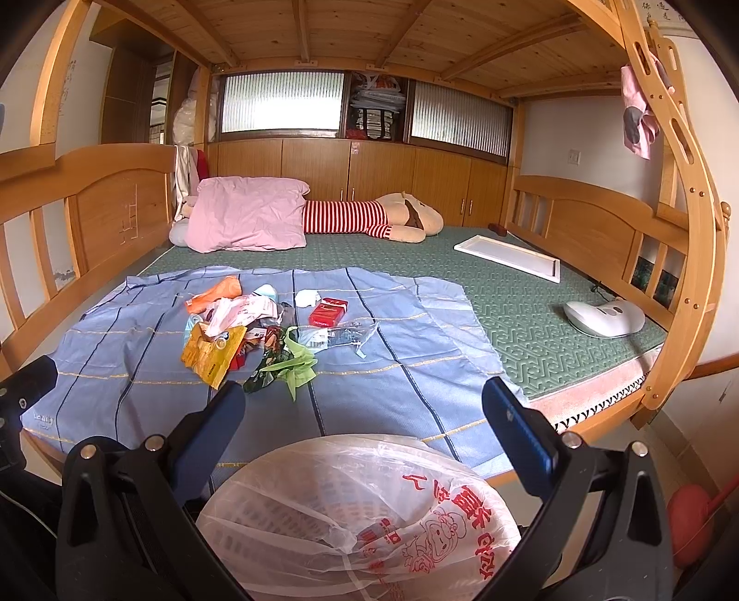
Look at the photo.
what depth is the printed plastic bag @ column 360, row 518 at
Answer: 278 millimeters
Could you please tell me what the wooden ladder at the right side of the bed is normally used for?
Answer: It is normally used for climbing up to the top bunk.
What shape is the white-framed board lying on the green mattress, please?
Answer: Flat and rectangular.
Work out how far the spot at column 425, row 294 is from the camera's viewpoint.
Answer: 755 millimeters
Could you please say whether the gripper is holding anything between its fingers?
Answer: No, the gripper's fingers are open and nothing is held between them.
